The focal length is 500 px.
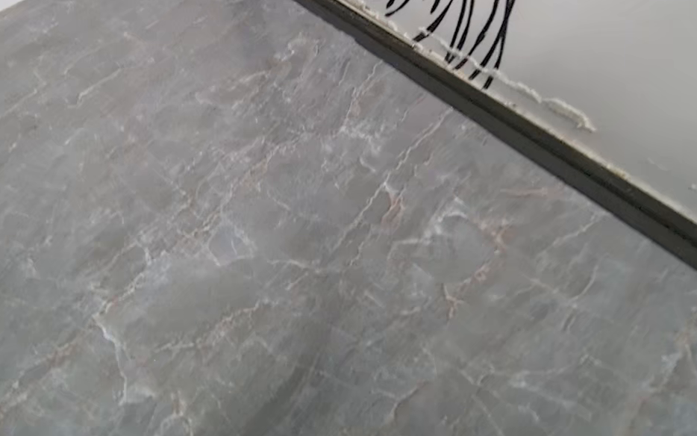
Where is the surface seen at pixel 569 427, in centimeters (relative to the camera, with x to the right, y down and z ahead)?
(6.9, 6.2, 16.5)

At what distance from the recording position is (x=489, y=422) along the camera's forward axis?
0.168 m

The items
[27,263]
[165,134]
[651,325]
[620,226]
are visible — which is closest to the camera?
[651,325]

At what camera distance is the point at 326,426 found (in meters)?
0.172

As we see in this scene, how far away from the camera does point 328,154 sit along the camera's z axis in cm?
25.2

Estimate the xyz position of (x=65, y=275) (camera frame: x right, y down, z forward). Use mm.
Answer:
(-135, 26, 225)

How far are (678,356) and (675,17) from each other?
0.128 metres

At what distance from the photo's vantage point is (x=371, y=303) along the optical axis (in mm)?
199

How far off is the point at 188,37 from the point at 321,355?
0.246 m

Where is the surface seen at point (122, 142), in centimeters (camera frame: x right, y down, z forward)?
(-13.3, -4.1, 28.0)

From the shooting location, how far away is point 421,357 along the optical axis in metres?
0.184

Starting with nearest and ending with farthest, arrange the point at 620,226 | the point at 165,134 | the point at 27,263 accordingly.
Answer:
the point at 620,226 < the point at 27,263 < the point at 165,134

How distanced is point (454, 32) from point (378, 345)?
0.727ft

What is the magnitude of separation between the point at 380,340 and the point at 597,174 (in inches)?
6.34

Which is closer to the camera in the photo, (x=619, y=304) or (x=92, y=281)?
(x=619, y=304)

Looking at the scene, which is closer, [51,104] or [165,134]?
[165,134]

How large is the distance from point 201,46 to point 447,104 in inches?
6.77

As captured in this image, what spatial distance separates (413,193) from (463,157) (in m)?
0.030

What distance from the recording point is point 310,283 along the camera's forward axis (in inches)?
8.18

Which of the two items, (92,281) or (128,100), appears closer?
(92,281)

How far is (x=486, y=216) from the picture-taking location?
0.715 feet

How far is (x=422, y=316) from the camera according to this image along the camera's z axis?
193 mm

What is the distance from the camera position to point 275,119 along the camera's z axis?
275mm
